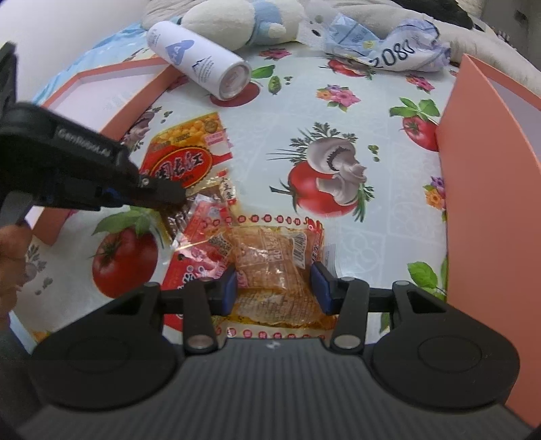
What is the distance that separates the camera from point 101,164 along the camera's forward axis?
0.359ft

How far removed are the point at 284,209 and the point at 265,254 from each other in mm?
80

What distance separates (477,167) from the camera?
0.492ft

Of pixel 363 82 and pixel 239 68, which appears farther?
pixel 363 82

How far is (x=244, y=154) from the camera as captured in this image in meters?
0.25

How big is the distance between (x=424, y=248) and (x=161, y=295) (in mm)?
197

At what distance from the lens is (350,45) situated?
378mm

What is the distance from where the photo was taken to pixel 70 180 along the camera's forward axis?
15.3 centimetres

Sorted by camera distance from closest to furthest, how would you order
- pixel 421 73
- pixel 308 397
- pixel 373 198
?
1. pixel 308 397
2. pixel 373 198
3. pixel 421 73

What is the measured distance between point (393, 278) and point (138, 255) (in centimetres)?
20.5

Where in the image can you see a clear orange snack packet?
(270,257)

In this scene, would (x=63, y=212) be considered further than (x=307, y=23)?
No

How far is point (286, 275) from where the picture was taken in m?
0.13

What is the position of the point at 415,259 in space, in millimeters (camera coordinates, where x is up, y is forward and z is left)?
(-40, 179, -115)

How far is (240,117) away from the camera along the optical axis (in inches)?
11.06

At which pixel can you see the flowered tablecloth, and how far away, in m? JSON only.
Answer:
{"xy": [338, 112], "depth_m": 0.283}

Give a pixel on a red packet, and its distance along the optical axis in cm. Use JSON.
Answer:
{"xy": [196, 257], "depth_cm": 14.9}

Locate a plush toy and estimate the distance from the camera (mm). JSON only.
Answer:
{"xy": [236, 20], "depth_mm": 312}

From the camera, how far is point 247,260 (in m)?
0.13

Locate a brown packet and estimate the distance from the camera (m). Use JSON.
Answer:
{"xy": [179, 216], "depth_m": 0.183}

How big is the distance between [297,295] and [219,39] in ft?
1.26

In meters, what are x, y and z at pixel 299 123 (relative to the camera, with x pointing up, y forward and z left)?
(0.098, 0.272, -0.028)

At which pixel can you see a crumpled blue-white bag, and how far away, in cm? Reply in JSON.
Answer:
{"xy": [388, 44], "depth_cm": 30.7}
